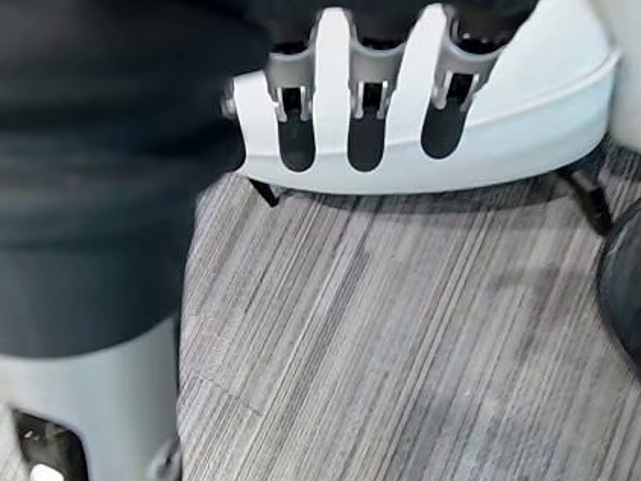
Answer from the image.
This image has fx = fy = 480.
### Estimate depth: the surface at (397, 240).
Approx. 0.812 metres

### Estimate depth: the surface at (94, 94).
Approx. 0.042 metres

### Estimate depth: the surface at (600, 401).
Approx. 0.599 metres

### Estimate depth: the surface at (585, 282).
Approx. 0.659 metres

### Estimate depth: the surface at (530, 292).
Approx. 0.685 metres

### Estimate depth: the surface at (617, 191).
Approx. 0.689 metres

